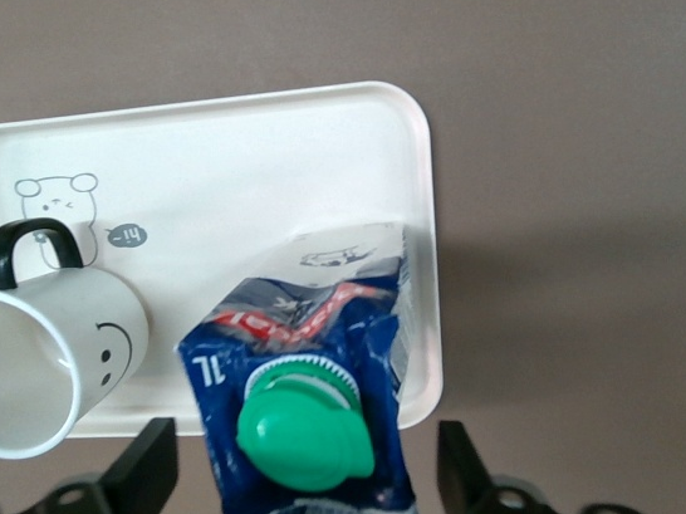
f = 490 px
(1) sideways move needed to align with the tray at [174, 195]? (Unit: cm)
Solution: Left: 9.9 cm.
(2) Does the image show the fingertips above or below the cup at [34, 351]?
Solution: Below.
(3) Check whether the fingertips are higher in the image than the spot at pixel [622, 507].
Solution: Yes.
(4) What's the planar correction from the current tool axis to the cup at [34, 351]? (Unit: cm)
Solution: Left: 19.6 cm, down: 2.1 cm.
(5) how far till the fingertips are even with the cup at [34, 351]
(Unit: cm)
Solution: 16.1 cm.
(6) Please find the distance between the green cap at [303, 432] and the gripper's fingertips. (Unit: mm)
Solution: 50 mm.
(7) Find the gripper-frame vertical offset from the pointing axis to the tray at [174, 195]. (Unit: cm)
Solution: Up: 8.3 cm.
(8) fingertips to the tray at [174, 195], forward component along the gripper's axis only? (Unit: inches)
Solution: 6.5 in.
